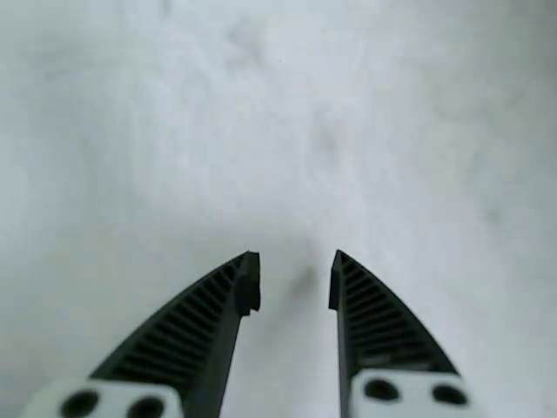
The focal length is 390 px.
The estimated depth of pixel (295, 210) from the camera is 6 inches.
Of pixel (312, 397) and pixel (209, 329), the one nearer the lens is pixel (209, 329).
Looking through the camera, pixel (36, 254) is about 6 inches away.
